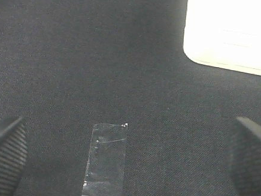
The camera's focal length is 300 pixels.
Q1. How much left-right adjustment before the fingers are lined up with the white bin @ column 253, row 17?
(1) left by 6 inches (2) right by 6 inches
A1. (2) right by 6 inches

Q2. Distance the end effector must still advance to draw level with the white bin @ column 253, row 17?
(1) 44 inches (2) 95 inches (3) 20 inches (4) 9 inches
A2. (4) 9 inches

